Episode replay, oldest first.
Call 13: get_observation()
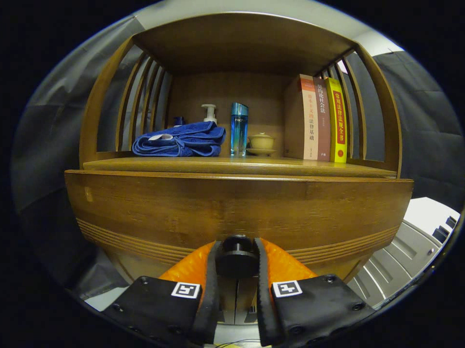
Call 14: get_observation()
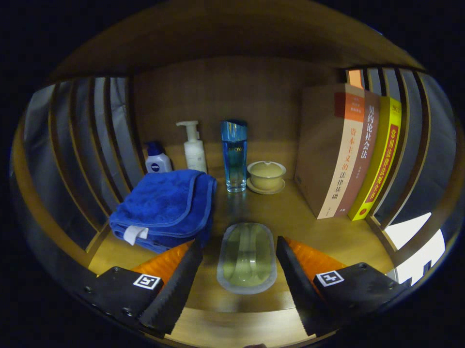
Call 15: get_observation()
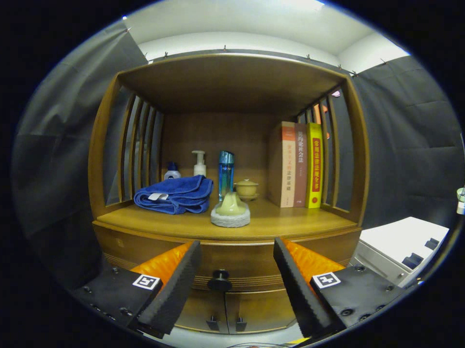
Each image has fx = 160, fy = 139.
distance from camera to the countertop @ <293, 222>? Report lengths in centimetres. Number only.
30.6
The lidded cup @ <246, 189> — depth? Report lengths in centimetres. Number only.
52.6
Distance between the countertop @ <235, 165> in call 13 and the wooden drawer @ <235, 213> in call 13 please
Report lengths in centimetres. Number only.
6.0
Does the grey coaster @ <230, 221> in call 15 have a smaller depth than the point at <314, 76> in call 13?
Yes.
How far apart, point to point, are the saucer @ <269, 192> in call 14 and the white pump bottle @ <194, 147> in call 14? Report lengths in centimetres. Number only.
20.7
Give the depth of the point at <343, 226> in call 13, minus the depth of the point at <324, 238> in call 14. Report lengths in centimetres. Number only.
-6.2
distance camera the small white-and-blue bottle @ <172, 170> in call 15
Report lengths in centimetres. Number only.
56.9
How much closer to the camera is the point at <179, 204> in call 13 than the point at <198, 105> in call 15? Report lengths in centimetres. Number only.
36.7
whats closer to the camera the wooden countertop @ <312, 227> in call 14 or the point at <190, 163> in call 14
wooden countertop @ <312, 227> in call 14
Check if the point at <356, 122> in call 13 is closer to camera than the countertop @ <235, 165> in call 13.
No.
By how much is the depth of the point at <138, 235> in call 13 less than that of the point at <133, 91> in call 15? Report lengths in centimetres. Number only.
18.0
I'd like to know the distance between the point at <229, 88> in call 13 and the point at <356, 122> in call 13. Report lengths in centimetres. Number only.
45.4
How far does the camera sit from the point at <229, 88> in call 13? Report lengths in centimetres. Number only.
51.8
